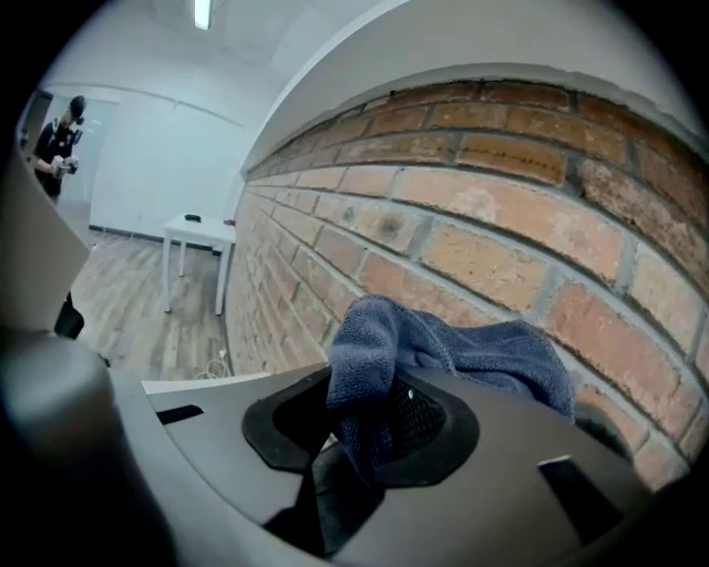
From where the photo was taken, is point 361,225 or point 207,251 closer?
point 361,225

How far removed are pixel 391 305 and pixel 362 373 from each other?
4.4 cm

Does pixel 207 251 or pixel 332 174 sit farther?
pixel 207 251

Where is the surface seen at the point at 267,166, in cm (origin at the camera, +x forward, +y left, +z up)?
(84.9, 58.9, 72.3)

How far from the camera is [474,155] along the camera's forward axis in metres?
0.128

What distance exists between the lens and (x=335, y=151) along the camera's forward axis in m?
0.305

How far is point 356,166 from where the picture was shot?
24.9 cm

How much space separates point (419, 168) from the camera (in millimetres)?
171

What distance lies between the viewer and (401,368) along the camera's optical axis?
90 millimetres

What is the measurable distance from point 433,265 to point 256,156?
4.771ft

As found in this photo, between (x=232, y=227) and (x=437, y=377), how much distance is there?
6.949ft

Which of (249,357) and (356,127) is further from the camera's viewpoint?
(249,357)

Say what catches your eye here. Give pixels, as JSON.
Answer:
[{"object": "cloth", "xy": [466, 356]}]

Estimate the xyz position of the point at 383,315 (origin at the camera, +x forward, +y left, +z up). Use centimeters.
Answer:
(9.8, -1.3, -2.0)

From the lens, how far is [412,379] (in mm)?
78

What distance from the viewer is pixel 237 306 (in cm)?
77.6

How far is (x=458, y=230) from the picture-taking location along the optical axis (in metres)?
0.139

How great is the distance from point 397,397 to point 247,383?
7.7cm
